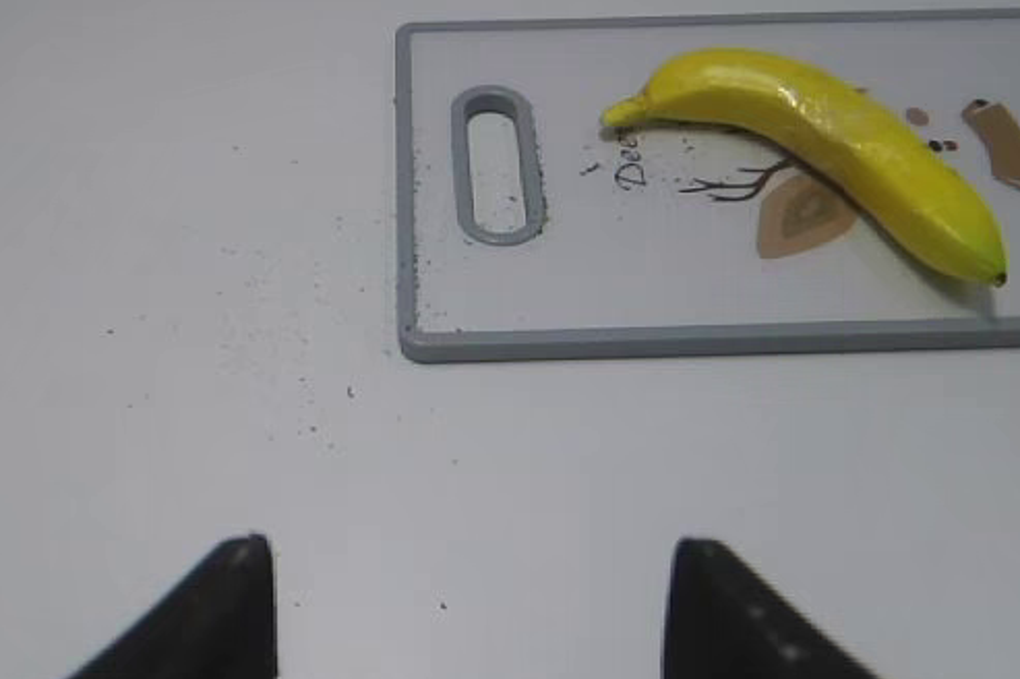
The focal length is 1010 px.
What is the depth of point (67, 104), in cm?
52.8
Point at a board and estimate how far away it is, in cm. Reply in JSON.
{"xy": [675, 342], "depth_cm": 41.4}
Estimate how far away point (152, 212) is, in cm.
47.7
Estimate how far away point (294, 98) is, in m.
0.526
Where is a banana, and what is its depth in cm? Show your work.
Pixel: (832, 137)
Opposite edges: (652, 75), (997, 221)
Span in pixels = √((997 - 652)² + (221 - 75)²) = 375 px
Real span ≈ 16.2 cm
Distance from the camera = focal length × real span / span in pixels = 1010 × 16.2 / 375 = 43.6 cm
